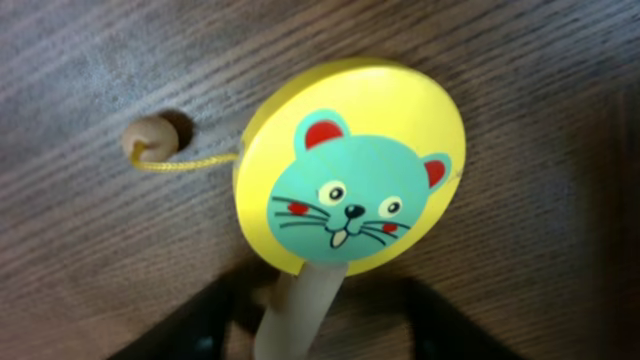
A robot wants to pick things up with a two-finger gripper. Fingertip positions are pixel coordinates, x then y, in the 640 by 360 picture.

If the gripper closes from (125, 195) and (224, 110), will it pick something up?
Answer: No

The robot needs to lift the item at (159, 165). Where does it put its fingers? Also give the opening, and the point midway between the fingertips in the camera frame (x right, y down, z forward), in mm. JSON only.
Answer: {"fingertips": [[101, 213], [224, 49]], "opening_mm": 54, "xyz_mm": [-40, -10, 78]}

